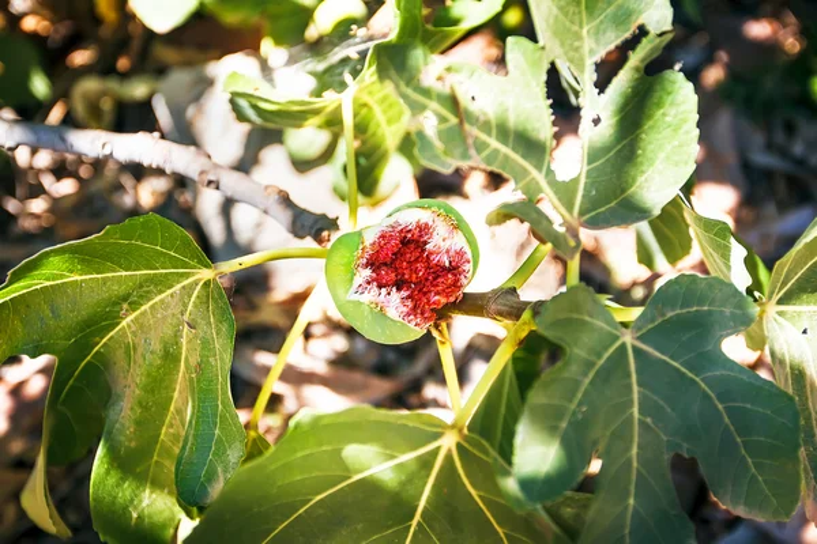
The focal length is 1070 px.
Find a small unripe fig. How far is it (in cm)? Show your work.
Location: (402, 271)
Endpoints: (342, 314), (467, 225)
Apparent size = √((467 − 342)² + (314 − 225)²) = 153 px
Actual size ≈ 4.2 cm
Distance = focal length × actual size / apparent size = 1070 × 4.2 / 153 = 29.4 cm
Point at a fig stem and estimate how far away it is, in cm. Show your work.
Location: (283, 358)
Endpoints: (248, 430), (320, 282)
Apparent size = √((320 − 248)² + (430 − 282)²) = 165 px
Actual size ≈ 5.1 cm
Distance = focal length × actual size / apparent size = 1070 × 5.1 / 165 = 33.1 cm
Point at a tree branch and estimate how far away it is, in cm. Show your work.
Location: (489, 305)
Endpoints: (440, 310), (535, 302)
Apparent size = √((535 − 440)² + (310 − 302)²) = 95 px
Actual size ≈ 2.6 cm
Distance = focal length × actual size / apparent size = 1070 × 2.6 / 95 = 29.3 cm
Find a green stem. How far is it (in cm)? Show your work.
Location: (350, 153)
Endpoints: (349, 86), (353, 229)
Apparent size = √((353 − 349)² + (229 − 86)²) = 143 px
Actual size ≈ 4.7 cm
Distance = focal length × actual size / apparent size = 1070 × 4.7 / 143 = 35.2 cm
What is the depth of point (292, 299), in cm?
46.3
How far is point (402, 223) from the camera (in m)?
0.292
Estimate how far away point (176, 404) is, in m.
0.313
